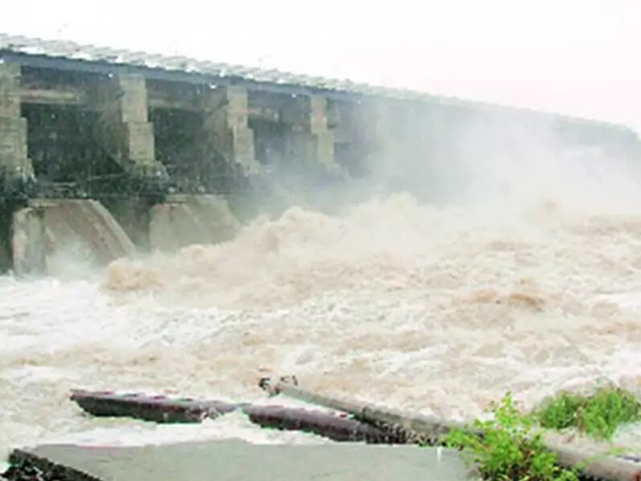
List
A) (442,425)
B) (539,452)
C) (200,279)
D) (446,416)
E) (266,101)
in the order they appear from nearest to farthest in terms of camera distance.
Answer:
(539,452) < (442,425) < (446,416) < (200,279) < (266,101)

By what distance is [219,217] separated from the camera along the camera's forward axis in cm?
2158

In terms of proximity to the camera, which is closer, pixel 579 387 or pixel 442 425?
pixel 442 425

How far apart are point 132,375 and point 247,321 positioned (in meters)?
2.79

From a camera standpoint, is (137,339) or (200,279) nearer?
(137,339)

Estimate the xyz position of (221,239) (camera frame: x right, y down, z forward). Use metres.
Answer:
(-2.52, -0.02, 21.30)

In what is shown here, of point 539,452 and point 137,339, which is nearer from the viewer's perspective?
point 539,452

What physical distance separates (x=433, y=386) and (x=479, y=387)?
398mm

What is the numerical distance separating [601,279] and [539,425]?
742 centimetres

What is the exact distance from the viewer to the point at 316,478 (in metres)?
4.20

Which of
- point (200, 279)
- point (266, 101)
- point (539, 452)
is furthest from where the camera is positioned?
point (266, 101)

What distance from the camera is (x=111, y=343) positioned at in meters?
10.4

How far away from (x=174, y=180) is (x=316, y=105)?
659 centimetres

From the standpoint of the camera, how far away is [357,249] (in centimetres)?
1743

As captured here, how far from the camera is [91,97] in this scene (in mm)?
21784

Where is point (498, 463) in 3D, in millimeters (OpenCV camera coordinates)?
(827, 1040, 3932)

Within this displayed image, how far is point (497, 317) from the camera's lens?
32.6 feet

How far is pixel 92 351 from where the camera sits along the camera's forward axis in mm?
9709

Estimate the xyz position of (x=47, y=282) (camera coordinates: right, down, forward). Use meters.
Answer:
(-5.29, 0.81, 16.29)

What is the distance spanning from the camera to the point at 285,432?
18.5 ft

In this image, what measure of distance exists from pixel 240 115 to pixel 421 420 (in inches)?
762

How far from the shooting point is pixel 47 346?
1008cm

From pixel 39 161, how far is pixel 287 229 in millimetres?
7276
